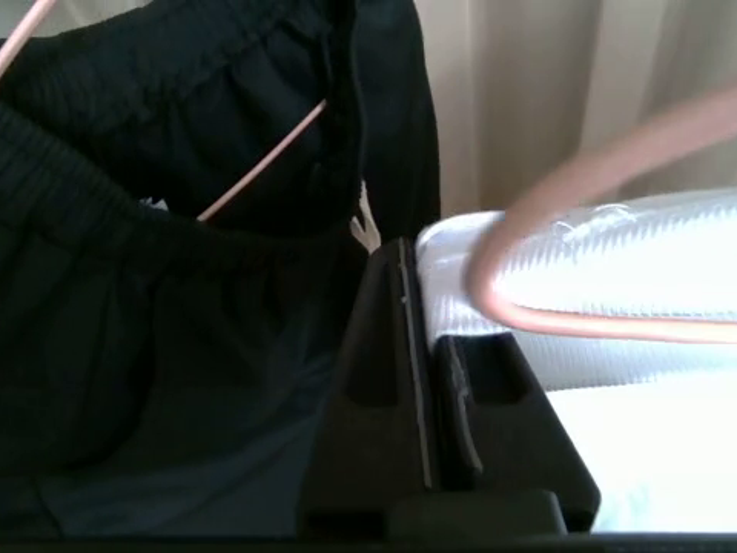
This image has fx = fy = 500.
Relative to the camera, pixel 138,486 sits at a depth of 11in.
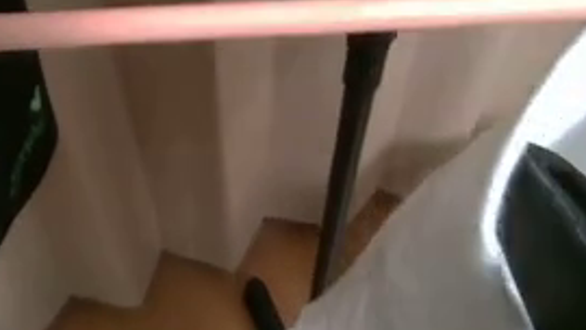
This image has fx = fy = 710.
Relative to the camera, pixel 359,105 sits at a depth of 22in.
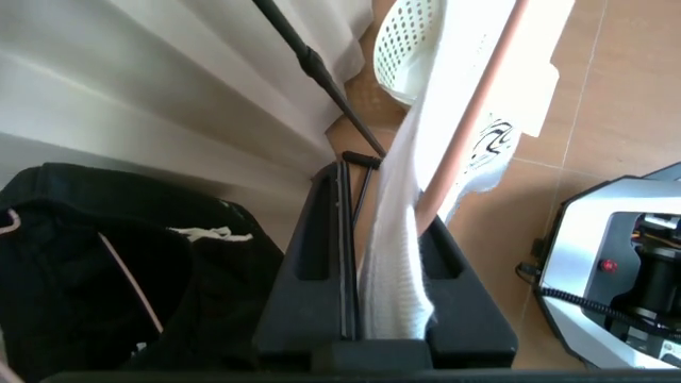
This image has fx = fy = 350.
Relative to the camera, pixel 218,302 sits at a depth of 15in.
